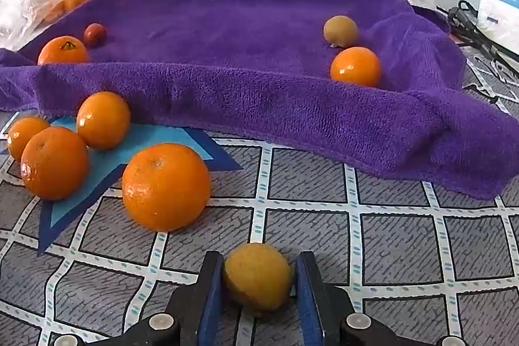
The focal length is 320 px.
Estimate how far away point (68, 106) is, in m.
0.179
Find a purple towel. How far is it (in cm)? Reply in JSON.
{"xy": [253, 72], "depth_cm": 15.1}
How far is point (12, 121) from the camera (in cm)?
19.7
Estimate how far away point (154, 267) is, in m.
0.125
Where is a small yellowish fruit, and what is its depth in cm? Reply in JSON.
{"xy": [257, 276], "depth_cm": 10.4}
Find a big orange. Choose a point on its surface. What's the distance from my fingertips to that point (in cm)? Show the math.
Where the fingertips would meet: at (261, 268), depth ≈ 12.9 cm
Big orange: at (167, 187), depth ≈ 12.3 cm
Ahead = object depth − fingertip depth = 12.3 − 12.9 = -0.6 cm
Right of the fingertips ≈ -3.8 cm
Down from the fingertips ≈ -3.4 cm
Distance = √(ahead² + right² + down²) = √((-0.6)² + (-3.8)² + (-3.4)²) = 5.1 cm
